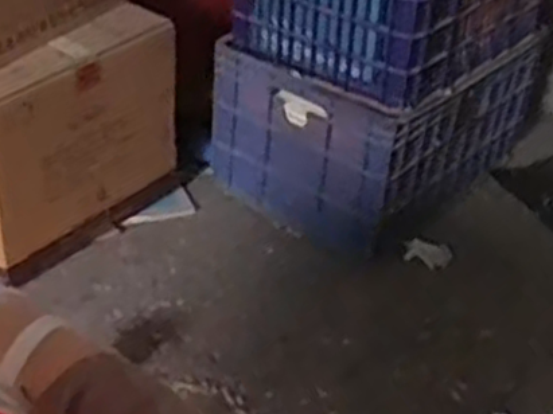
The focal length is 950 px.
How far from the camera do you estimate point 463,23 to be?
148.6 cm

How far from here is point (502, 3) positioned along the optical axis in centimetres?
157.4

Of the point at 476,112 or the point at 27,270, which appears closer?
the point at 27,270

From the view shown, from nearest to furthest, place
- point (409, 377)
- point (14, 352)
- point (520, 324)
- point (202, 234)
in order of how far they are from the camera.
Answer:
1. point (14, 352)
2. point (409, 377)
3. point (520, 324)
4. point (202, 234)

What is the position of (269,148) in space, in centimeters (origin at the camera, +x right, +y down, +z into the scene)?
(-1.1, -9.9, 161.6)

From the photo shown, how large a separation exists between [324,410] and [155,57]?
0.61 metres

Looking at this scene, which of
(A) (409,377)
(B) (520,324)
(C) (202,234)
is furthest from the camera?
(C) (202,234)

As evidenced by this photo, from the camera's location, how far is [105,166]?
1517 millimetres

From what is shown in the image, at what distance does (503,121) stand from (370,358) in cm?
67.1

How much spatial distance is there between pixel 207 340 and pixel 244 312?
69 mm

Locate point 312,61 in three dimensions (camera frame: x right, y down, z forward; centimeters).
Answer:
(5.8, -23.1, 150.5)

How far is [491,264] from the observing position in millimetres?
1517

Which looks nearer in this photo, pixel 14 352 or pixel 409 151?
pixel 14 352

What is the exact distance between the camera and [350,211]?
5.030 ft

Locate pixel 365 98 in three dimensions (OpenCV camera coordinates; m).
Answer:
(0.136, -0.165, 1.450)

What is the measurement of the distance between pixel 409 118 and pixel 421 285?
0.851 ft

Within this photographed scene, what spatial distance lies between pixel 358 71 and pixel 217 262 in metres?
0.37

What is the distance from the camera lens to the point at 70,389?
75.8 centimetres

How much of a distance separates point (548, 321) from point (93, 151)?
74.1 cm

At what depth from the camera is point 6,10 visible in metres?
1.32

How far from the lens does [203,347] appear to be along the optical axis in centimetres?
136.2

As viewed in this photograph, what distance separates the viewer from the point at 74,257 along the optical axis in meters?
1.54

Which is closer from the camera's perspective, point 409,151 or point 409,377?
point 409,377
